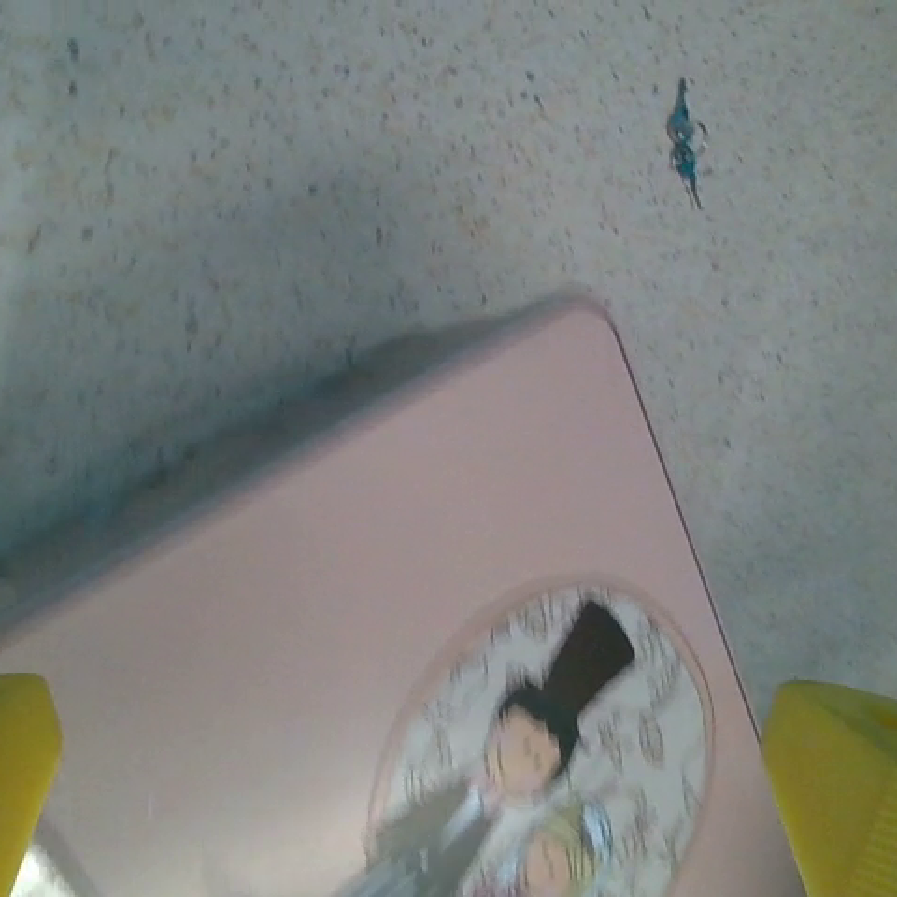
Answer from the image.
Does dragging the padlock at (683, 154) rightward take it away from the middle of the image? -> yes
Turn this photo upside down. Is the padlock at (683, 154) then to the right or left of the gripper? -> left
